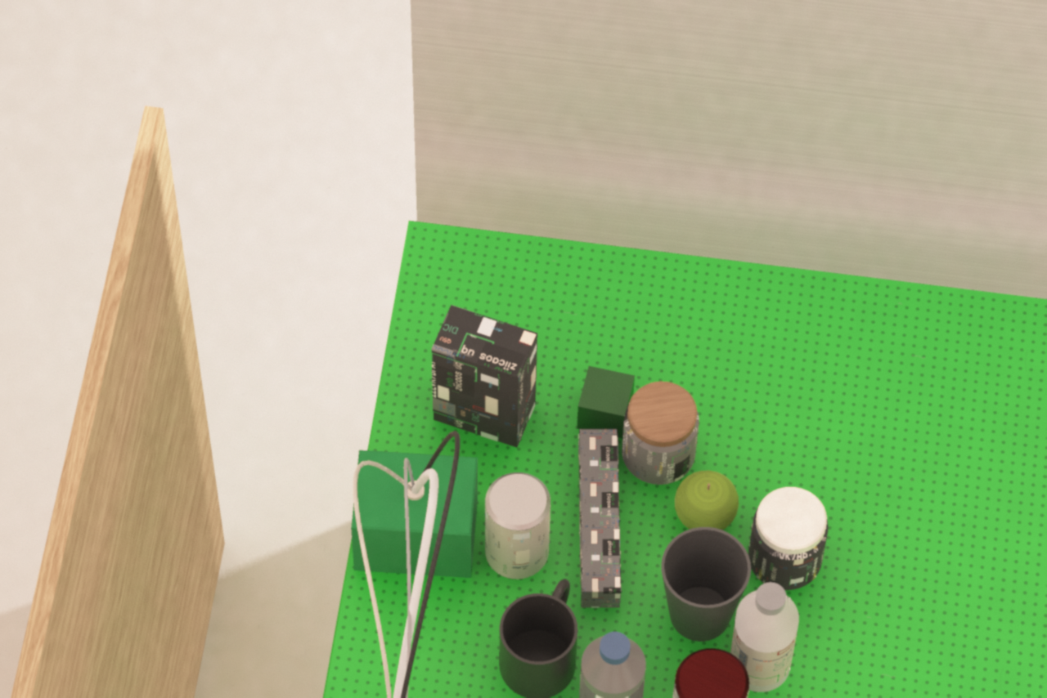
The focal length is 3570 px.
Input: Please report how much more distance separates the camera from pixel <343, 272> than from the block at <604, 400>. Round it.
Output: Around 1.2 metres, I think.
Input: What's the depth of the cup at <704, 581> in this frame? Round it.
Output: Depth: 3.7 metres.
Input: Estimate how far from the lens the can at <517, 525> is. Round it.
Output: 3.6 metres or so.
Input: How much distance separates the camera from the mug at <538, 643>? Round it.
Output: It's 3.7 metres away.
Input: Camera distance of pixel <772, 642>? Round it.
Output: Roughly 3.5 metres.
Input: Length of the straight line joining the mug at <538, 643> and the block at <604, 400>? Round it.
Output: Close to 0.3 metres.
